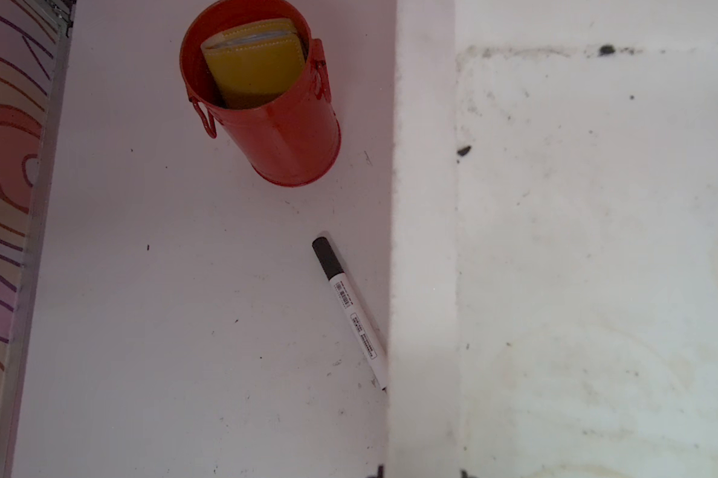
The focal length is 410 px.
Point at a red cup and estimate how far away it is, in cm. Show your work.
Pixel: (284, 134)
Endpoints: (193, 105), (327, 77)
Apparent size = √((327 − 193)² + (105 − 77)²) = 137 px
Actual size ≈ 9.7 cm
Distance = focal length × actual size ÷ apparent size = 410 × 9.7 ÷ 137 = 29.0 cm
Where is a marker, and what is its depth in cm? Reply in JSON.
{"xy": [353, 307], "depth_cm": 35.2}
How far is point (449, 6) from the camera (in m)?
0.11
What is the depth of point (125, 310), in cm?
35.8
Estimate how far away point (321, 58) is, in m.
0.30
